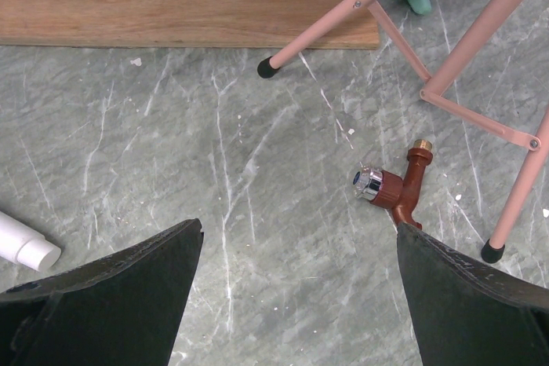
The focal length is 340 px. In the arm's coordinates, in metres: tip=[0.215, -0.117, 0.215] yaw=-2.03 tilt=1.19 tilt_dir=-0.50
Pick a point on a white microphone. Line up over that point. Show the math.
White microphone: at (16, 237)
Spot straight below the gripper: (282, 266)
Offset right in the picture ≈ -0.243 m
Offset up in the picture ≈ 0.018 m
Picture right, in the arm's axes = (cos(yaw), sin(yaw)) = (cos(-2.03), sin(-2.03)) = (-0.443, -0.896)
Picture up, in the arm's axes = (-sin(yaw), cos(yaw)) = (0.896, -0.443)
Move = offset right × picture right + offset up × picture up = -0.243 × (-0.443, -0.896) + 0.018 × (0.896, -0.443) = (0.124, 0.210) m
Goal = tip + move = (0.215, -0.117) + (0.124, 0.210) = (0.339, 0.093) m
Distance to move = √(0.124² + 0.210²) = 0.244 m
Already lined up (within 0.02 m)? 0.244 ≥ 0.02, so no
